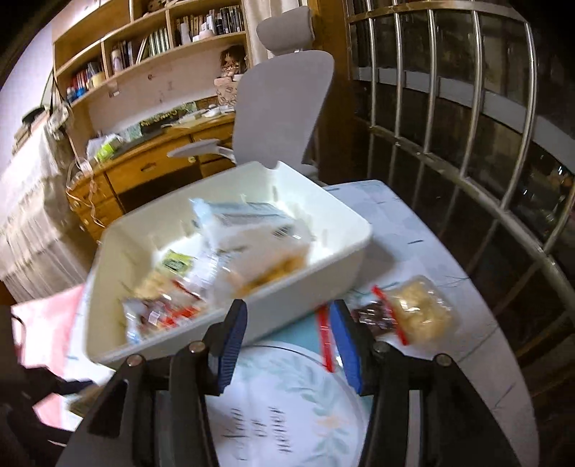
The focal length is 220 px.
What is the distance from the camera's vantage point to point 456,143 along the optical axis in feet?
1.061

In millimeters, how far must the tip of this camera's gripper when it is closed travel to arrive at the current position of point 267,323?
88

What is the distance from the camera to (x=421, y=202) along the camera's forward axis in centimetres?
49.3

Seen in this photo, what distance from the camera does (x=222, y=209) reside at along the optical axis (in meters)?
0.281

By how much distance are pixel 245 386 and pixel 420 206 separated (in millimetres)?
557

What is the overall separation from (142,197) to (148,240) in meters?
1.061

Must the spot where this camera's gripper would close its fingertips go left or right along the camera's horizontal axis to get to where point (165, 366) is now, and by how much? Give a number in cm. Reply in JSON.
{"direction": "left", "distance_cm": 4.9}

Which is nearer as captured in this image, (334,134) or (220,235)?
(220,235)

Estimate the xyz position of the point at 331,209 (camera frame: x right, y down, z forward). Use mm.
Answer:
(51, -46, 261)

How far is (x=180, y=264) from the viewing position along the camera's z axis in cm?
29.4

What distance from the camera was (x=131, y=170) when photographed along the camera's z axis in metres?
0.812

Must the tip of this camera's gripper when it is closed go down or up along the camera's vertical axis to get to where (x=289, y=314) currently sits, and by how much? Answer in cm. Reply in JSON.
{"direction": "down", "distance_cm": 3.2}

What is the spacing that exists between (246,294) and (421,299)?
0.578 feet

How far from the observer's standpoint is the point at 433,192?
1.427ft

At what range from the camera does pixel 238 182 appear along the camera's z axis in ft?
1.168

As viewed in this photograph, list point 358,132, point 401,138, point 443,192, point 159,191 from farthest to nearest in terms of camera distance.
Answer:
point 159,191 → point 358,132 → point 401,138 → point 443,192

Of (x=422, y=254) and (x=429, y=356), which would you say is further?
(x=422, y=254)

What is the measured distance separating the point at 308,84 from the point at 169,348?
0.651 m

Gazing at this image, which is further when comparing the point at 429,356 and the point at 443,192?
the point at 443,192

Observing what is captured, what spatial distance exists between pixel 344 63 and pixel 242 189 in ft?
1.954

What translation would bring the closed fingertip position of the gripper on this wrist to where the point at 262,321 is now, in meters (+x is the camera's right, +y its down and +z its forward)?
(-0.026, 0.032, 0.068)

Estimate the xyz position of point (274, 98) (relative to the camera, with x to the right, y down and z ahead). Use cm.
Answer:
(-4.6, -48.4, 59.9)

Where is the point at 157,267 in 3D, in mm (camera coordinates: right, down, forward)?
(-195, 30, 285)

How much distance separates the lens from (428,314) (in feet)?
0.616

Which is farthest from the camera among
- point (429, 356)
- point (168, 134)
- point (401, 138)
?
point (168, 134)

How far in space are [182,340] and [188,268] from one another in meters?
0.149

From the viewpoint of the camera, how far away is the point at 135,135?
107.9 cm
